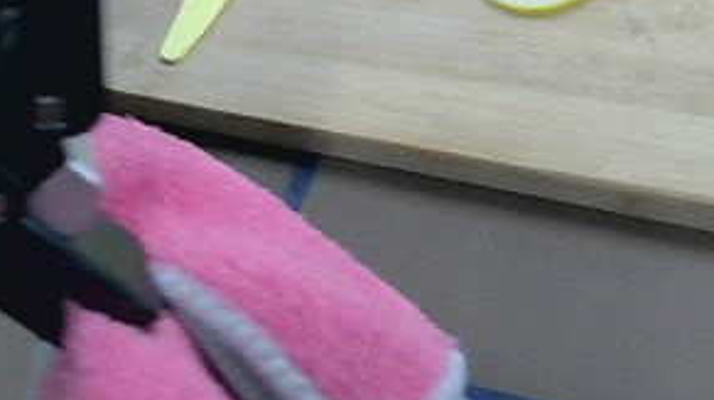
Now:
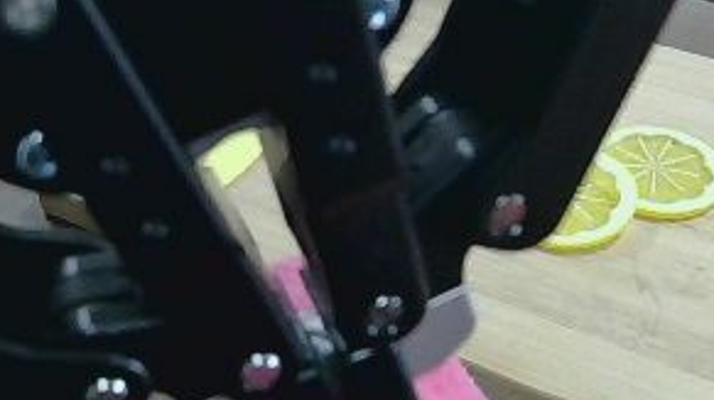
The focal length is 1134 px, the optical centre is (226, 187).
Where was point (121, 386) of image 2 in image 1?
moved
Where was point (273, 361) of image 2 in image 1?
moved
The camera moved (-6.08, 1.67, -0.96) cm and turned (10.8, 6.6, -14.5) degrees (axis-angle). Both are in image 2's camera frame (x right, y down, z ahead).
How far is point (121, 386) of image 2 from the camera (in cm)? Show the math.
In image 1: it moved, so can't triangulate
Depth by eye ≈ 13.4 cm
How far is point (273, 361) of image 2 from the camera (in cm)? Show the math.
In image 1: it moved, so can't triangulate
Depth by eye ≈ 13.2 cm
